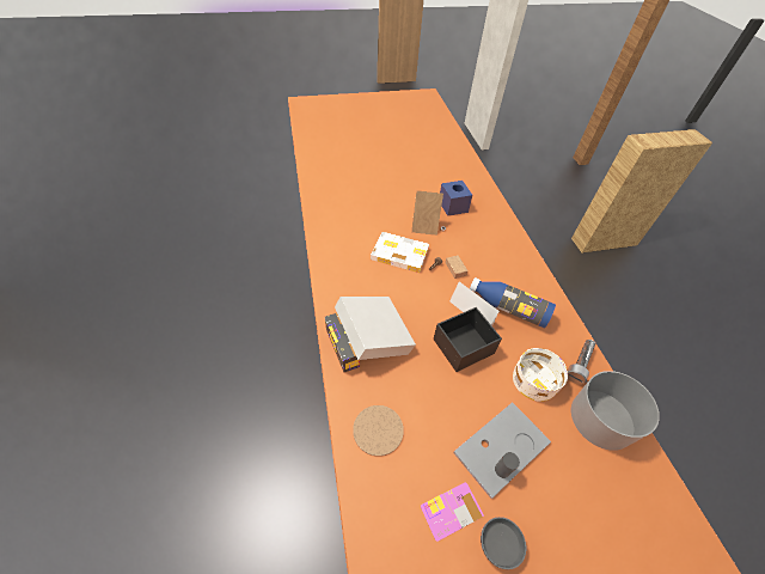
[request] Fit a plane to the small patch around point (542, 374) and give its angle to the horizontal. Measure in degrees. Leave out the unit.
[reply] 0
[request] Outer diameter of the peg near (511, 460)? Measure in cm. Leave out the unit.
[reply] 2.6
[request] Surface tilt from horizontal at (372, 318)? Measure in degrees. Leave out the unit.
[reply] 26
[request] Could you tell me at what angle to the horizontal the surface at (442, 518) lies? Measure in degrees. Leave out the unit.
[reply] 0
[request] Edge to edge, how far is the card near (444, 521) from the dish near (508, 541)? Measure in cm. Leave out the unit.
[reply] 1.3
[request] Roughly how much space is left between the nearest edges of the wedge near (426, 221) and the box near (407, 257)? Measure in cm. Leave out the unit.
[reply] 4.4
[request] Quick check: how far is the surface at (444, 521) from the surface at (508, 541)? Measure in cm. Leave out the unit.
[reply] 9.8
